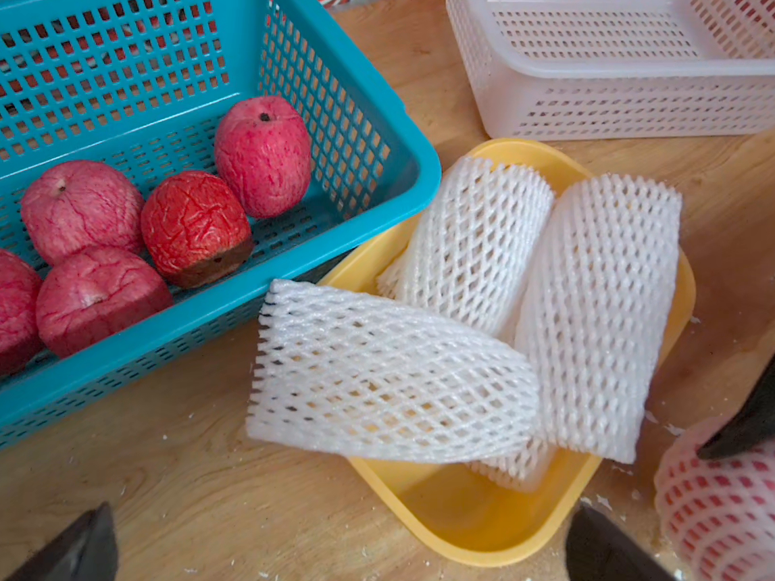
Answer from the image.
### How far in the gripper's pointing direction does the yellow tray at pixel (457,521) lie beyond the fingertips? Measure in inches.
4.4 in

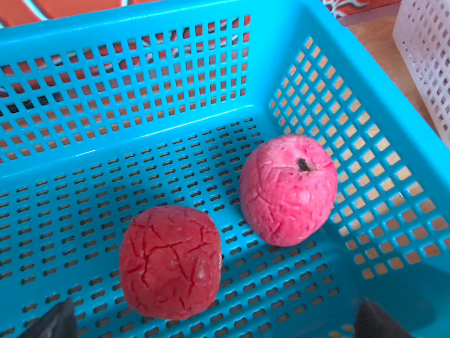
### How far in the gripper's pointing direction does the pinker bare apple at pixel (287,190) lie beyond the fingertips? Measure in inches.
3.6 in

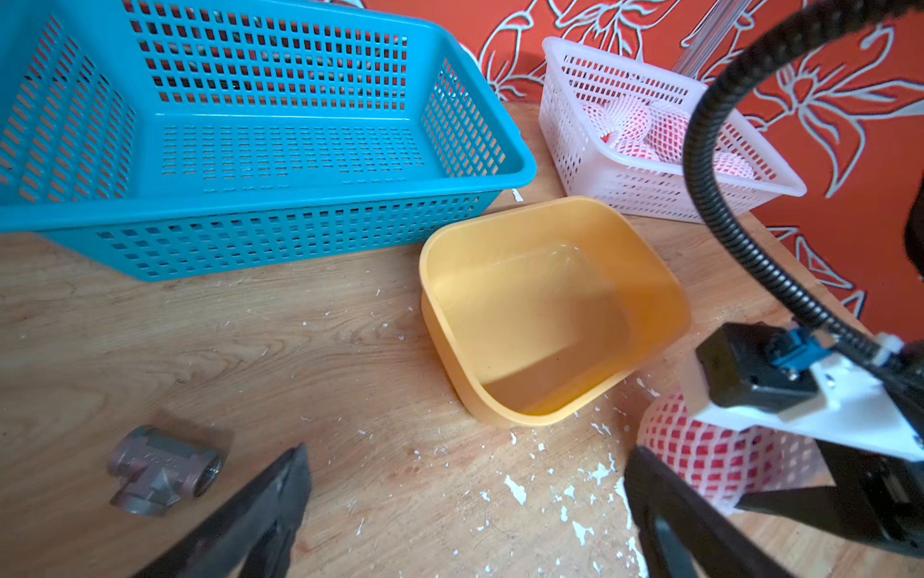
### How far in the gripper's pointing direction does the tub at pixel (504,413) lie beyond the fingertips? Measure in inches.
3.2 in

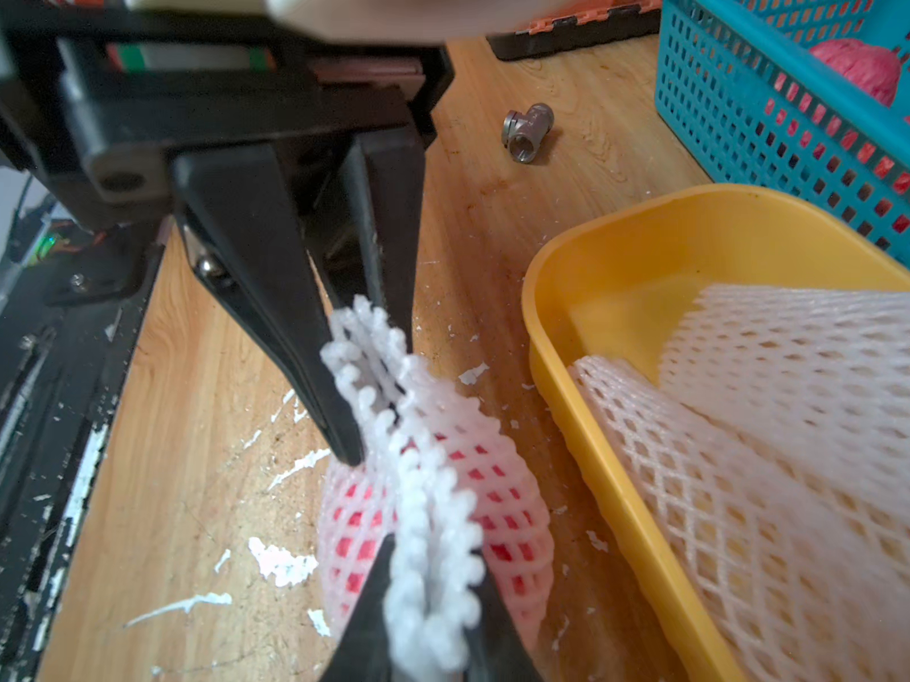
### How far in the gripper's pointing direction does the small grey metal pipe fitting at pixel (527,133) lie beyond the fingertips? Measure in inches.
11.7 in

